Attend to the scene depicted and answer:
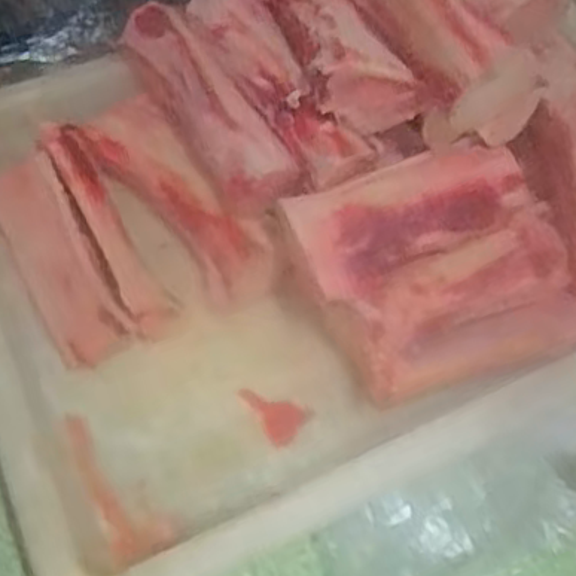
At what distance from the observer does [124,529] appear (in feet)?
2.06

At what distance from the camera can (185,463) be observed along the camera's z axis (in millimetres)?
658

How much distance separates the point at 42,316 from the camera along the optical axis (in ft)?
2.29

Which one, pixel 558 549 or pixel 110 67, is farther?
pixel 110 67

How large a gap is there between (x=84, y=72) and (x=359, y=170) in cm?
26.3

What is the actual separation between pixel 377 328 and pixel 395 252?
0.188 feet

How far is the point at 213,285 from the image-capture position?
712 millimetres

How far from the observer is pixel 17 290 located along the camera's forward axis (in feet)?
2.30

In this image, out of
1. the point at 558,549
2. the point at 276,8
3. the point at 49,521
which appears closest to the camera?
the point at 49,521

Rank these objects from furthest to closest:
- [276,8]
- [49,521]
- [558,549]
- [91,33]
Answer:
[91,33] > [276,8] > [558,549] > [49,521]

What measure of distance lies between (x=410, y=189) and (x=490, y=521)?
9.17 inches

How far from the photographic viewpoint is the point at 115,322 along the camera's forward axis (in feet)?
2.23

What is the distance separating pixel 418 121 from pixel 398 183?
48 mm

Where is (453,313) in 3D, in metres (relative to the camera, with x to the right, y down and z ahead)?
(0.121, 0.017, 0.678)

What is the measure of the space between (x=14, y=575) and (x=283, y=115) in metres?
0.37

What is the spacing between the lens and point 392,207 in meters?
0.66

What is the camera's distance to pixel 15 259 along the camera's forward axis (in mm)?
722

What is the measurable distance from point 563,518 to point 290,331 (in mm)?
229

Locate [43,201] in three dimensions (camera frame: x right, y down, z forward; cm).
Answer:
(-20.0, -7.1, 73.2)

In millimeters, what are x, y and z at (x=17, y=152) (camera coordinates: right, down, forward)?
(-227, -113, 742)

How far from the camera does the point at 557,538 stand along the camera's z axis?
63.4 cm

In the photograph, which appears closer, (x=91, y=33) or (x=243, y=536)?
(x=243, y=536)
